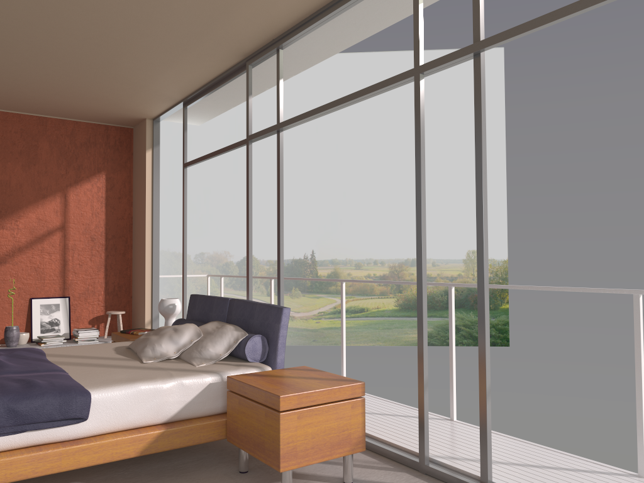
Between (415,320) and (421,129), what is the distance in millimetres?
20981

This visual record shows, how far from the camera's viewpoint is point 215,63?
536cm

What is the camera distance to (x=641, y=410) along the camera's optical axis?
3.01 metres

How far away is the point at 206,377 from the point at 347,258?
20679 mm

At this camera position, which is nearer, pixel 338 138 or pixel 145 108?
pixel 145 108

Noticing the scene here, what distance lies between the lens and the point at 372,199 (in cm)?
2399

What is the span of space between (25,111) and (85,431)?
5396mm

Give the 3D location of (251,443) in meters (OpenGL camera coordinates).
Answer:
(-0.39, -1.12, -3.08)

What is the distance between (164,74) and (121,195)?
8.48 feet

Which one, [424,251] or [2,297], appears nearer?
[424,251]

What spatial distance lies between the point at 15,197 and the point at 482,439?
6352 mm

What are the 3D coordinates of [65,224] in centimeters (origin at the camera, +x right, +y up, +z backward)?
(-335, 23, -728)

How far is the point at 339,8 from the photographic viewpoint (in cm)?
404

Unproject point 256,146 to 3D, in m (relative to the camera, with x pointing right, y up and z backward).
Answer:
(-2.86, 4.16, -24.49)

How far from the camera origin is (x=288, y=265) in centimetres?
2418

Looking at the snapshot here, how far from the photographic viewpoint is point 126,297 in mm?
7694

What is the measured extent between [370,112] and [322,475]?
22.1 metres

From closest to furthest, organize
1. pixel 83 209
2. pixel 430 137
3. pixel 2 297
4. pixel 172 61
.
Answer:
pixel 172 61 → pixel 2 297 → pixel 83 209 → pixel 430 137

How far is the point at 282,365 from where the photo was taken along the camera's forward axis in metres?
3.79

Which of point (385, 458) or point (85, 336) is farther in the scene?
point (85, 336)

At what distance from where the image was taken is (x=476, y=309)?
23.5 m

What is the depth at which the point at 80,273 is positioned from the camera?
290 inches

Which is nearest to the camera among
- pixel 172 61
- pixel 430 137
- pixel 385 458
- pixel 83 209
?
pixel 385 458
